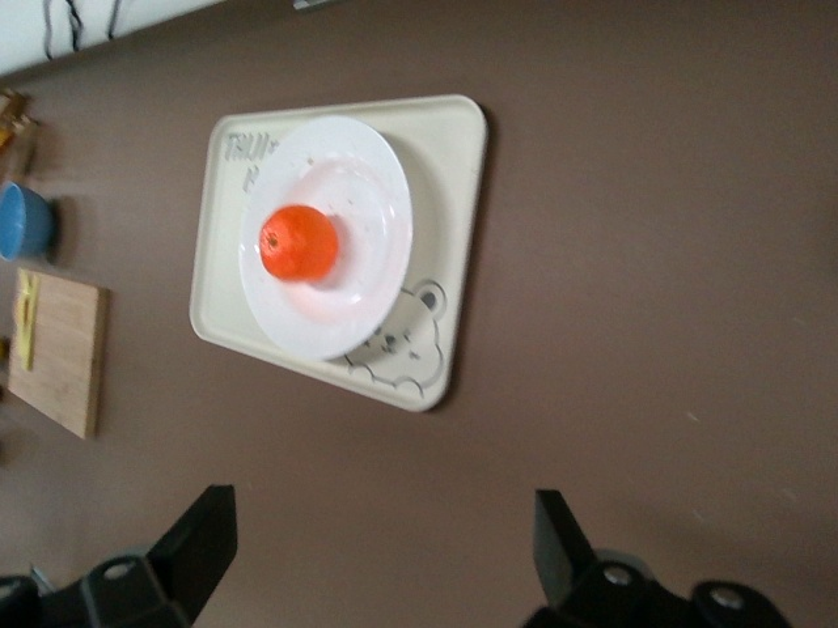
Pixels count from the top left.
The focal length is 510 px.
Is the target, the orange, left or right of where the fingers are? Left.
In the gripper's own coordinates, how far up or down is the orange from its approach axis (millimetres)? Up 95 mm.
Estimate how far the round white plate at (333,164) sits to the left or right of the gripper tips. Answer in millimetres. Left 73 mm.
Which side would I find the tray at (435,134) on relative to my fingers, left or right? Right.
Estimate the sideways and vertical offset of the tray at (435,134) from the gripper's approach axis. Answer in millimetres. Right 25 mm, up 184 mm.
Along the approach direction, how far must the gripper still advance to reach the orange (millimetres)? 304 mm.
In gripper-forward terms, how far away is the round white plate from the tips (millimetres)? 355 mm.
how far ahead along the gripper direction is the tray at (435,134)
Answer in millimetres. 298 mm.
